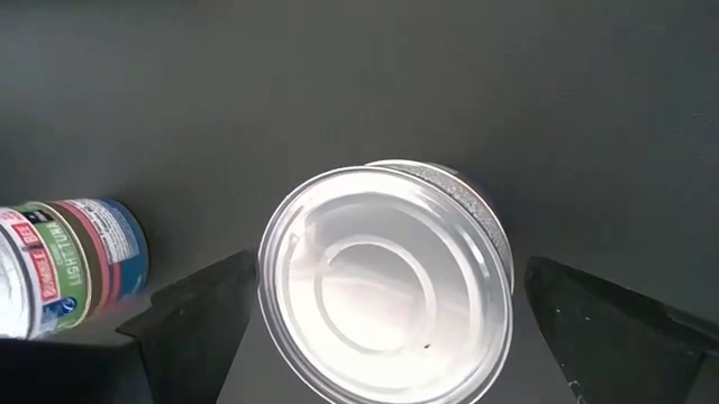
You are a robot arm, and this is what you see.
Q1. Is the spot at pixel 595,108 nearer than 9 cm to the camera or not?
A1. no

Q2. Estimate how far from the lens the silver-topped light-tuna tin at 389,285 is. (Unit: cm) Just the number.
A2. 11.2

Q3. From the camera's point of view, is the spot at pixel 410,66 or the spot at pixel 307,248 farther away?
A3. spot at pixel 410,66

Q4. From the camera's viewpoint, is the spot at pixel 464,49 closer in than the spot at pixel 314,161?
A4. yes

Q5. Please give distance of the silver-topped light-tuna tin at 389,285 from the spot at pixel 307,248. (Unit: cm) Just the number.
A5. 2.9

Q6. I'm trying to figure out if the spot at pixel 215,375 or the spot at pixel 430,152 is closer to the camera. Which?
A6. spot at pixel 215,375

